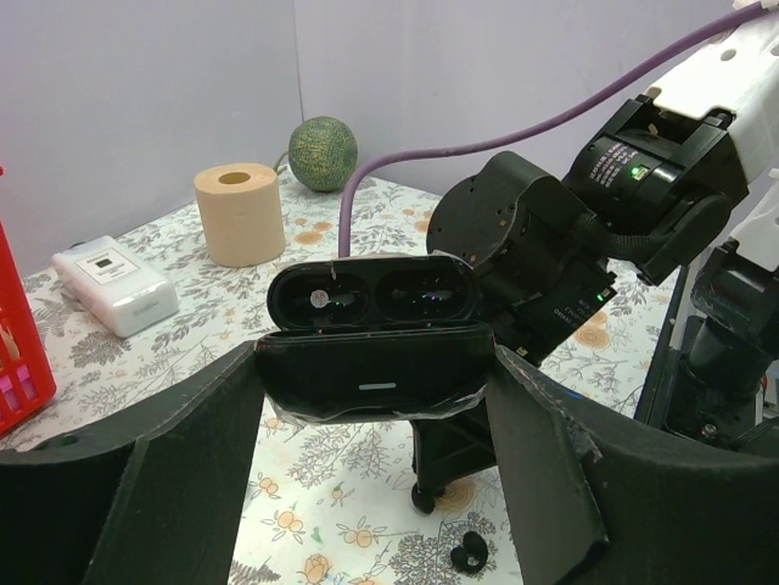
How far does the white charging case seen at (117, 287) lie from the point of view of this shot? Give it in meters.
Around 0.520 meters.
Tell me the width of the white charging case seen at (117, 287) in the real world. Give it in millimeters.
Just about 80 millimeters.
